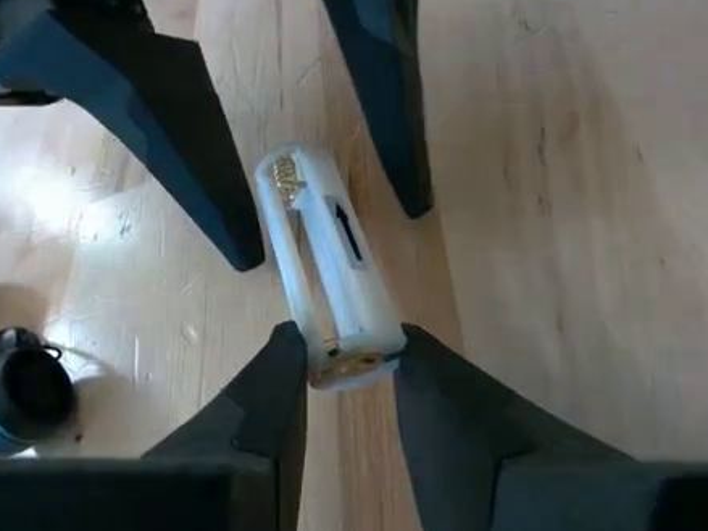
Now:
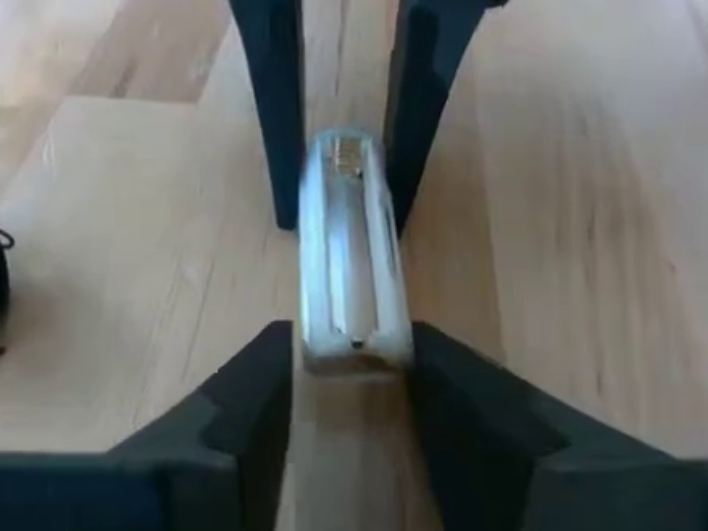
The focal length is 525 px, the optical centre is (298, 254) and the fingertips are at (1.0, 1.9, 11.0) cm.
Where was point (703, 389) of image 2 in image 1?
[686, 289]
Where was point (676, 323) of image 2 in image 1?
[648, 222]
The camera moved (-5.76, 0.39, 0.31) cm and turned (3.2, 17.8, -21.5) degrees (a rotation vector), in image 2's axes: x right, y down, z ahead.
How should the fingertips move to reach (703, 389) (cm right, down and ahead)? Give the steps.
Match in image 1: (686, 289)
Lens distortion: small
Corrected for the turn = (686, 289) rotated by (-3.2, -17.8, 21.5) degrees = (444, 404)
Disparity in x = 444 - 703 = -259 px
Pixels from centre = 444 - 298 = 146 px
Depth = (focal length × move right - pixels from centre × move ahead) / disparity = (525 × (-5.76) - 146 × 0.31) / (-259) = (-3024 - 45.26) / (-259) = -3069.26 / (-259) = 11.9 cm
Right of the camera = (x - centre x) × depth / focal length = (703 - 298) × 11.9 / 525 = 9.2 cm
Down from the camera = (y - centre y) × depth / focal length = (389 - 254) × 11.9 / 525 = 3.1 cm
From the fingertips = (right, down, depth) - fingertips = (9.2, 3.1, 11.9) - (1.0, 1.9, 11.0) = (8.2, 1.2, 0.9) cm
Between the fingers? no
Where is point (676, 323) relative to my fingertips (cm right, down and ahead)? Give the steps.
Match in image 1: (648, 222)
Lens distortion: small
Corrected for the turn = (648, 222) rotated by (-3.2, -17.8, 21.5) degrees = (436, 339)
Disparity in x = 436 - 676 = -240 px
Pixels from centre = 436 - 298 = 138 px
Depth = (focal length × move right - pixels from centre × move ahead) / disparity = (525 × (-5.76) - 138 × 0.31) / (-240) = (-3024 - 42.78) / (-240) = -3066.78 / (-240) = 12.8 cm
Right of the camera = (x - centre x) × depth / focal length = (676 - 298) × 12.8 / 525 = 9.2 cm
Down from the camera = (y - centre y) × depth / focal length = (323 - 254) × 12.8 / 525 = 1.7 cm
From the fingertips = (right, down, depth) - fingertips = (9.2, 1.7, 12.8) - (1.0, 1.9, 11.0) = (8.2, -0.2, 1.8) cm
Between the fingers? no
